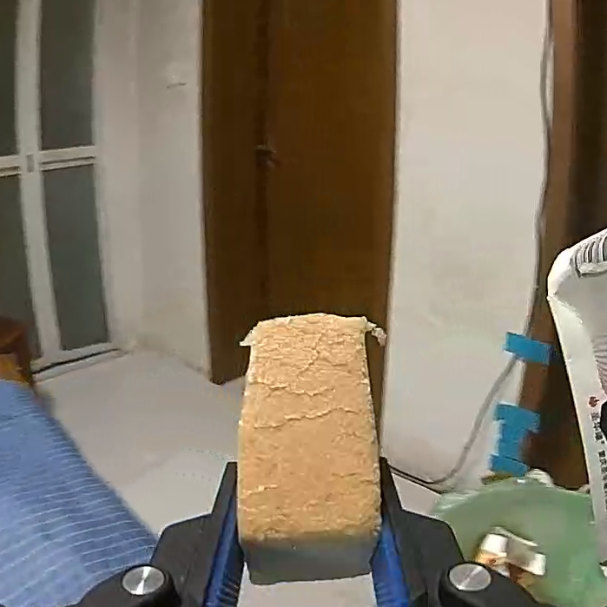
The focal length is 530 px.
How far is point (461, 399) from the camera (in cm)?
159.0
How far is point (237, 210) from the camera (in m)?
2.233
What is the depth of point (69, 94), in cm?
214.8
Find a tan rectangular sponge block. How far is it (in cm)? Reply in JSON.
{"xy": [306, 438], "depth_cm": 10.7}
